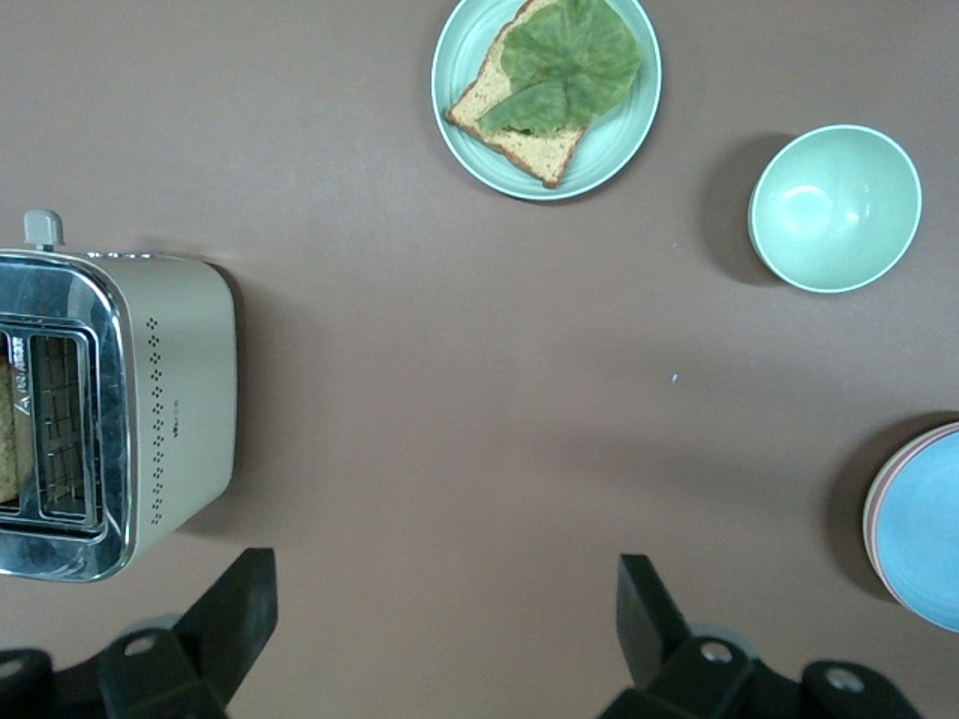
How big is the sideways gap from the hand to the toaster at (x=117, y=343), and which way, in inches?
Left: 9.8 inches.
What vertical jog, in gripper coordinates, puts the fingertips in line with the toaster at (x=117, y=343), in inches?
Up: 2.2 inches.
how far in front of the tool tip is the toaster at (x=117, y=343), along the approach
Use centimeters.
~24.8 centimeters.
